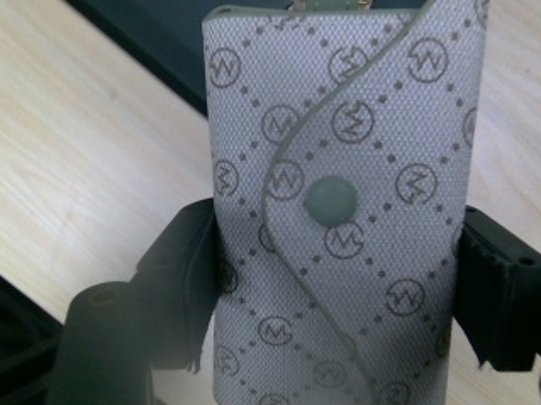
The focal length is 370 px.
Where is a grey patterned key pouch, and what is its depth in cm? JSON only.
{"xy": [345, 87], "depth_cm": 6.9}
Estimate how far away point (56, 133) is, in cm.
22.3
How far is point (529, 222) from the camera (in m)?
0.204
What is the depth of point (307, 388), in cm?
8.6
